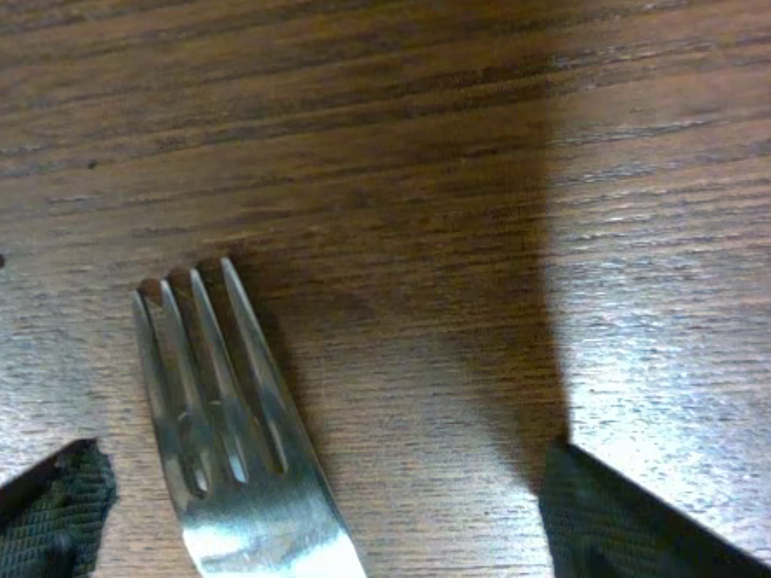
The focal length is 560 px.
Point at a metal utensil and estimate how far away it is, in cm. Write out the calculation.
Location: (264, 528)
Endpoints: (163, 470), (296, 414)
Apparent size = √((296 - 163)² + (470 - 414)²) = 144 px
True size ≈ 2.6 cm
Depth = focal length × true size / apparent size = 560 × 2.6 / 144 = 10.1 cm
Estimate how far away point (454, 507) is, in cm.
10.2
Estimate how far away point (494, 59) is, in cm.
7.4
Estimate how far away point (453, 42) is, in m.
0.074
